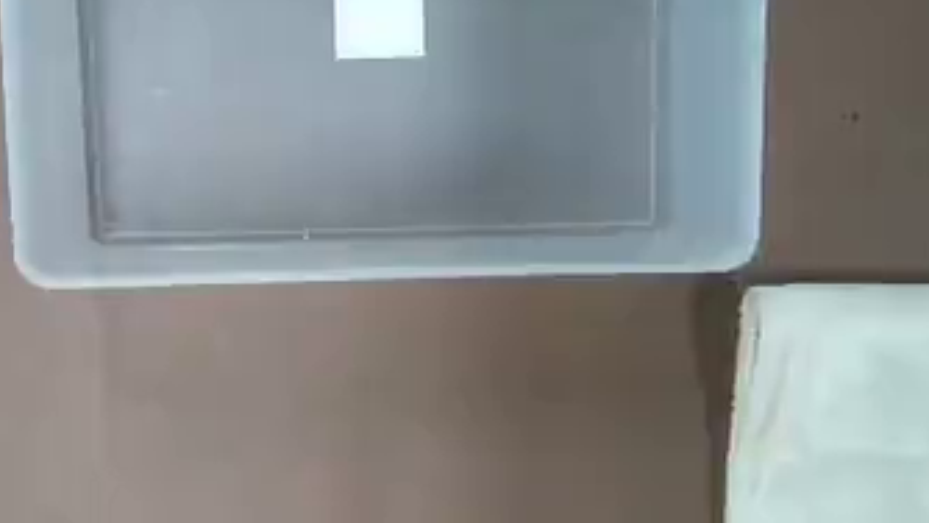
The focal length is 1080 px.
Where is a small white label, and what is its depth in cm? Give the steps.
Pixel: (379, 20)
Endpoints: (334, 24), (422, 20)
Span in the image = √((422 − 334)² + (24 − 20)²) = 88 px
Real span ≈ 4.6 cm
Depth = focal length × real span / span in the image = 1080 × 4.6 / 88 = 56.5 cm
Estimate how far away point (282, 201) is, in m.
0.567
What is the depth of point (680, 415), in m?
0.578
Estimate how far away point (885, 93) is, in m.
0.552
